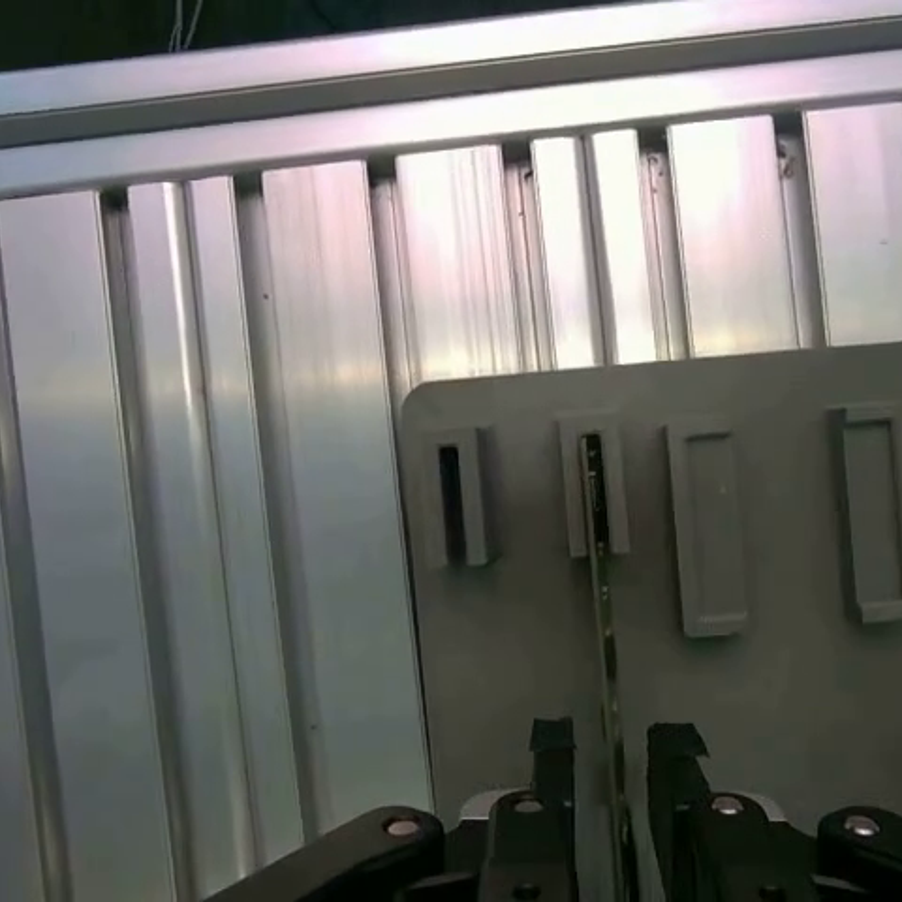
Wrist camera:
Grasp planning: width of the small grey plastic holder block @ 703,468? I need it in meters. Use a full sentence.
The width across the small grey plastic holder block @ 703,468 works out to 0.018 m.
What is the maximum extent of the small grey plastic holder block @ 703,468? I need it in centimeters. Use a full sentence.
Physically, the small grey plastic holder block @ 703,468 is about 5.8 cm in length.
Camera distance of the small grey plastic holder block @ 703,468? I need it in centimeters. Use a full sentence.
Relative to the camera, the small grey plastic holder block @ 703,468 sits at a depth of 20.0 cm.
